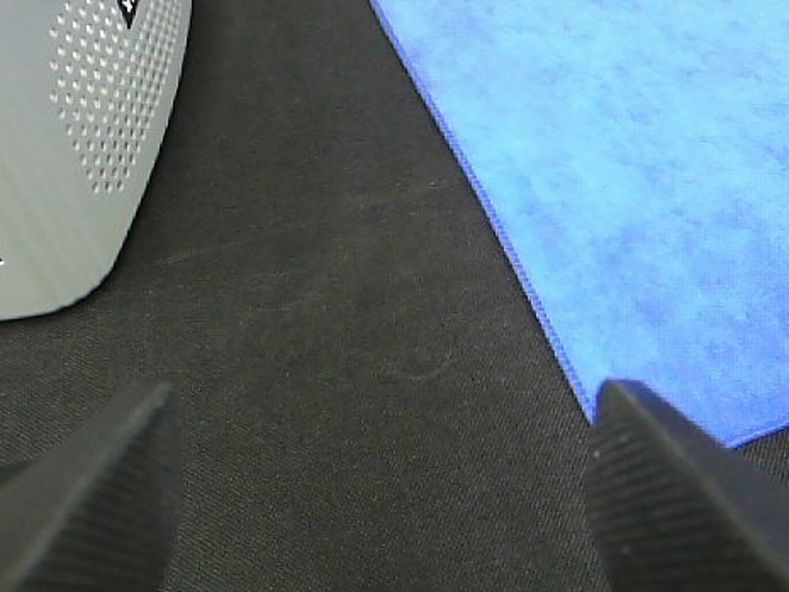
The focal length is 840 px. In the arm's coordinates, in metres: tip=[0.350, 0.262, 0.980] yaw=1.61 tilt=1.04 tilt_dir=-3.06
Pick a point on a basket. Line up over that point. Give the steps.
Basket: pixel (14, 139)
Going straight down, the gripper lands: below the image
Gap right in the image ~ -0.163 m
Gap up in the image ~ 0.201 m
Image right, in the arm's axes = (cos(yaw), sin(yaw)) = (cos(1.61), sin(1.61)) = (-0.039, 0.999)
Image up, in the arm's axes = (-sin(yaw), cos(yaw)) = (-0.999, -0.039)
Move = gap right * image right + gap up * image up = -0.163 * (-0.039, 0.999) + 0.201 * (-0.999, -0.039) = (-0.194, -0.171) m
Goal = tip + move = (0.350, 0.262) + (-0.194, -0.171) = (0.156, 0.091) m
Length of the move = sqrt((-0.194)**2 + (-0.171)**2) = 0.259 m
Lined up already (within 0.02 m)? 0.259 >= 0.02, so no
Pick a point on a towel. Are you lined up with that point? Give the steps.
Towel: pixel (657, 124)
Going straight down, the gripper lands: below the image
Gap right in the image ~ 0.154 m
Gap up in the image ~ 0.312 m
Image right, in the arm's axes = (cos(yaw), sin(yaw)) = (cos(1.61), sin(1.61)) = (-0.039, 0.999)
Image up, in the arm's axes = (-sin(yaw), cos(yaw)) = (-0.999, -0.039)
Move = gap right * image right + gap up * image up = 0.154 * (-0.039, 0.999) + 0.312 * (-0.999, -0.039) = (-0.318, 0.142) m
Goal = tip + move = (0.350, 0.262) + (-0.318, 0.142) = (0.032, 0.404) m
Length of the move = sqrt((-0.318)**2 + 0.142**2) = 0.348 m
Lined up (within 0.02 m)? 0.348 >= 0.02, so no
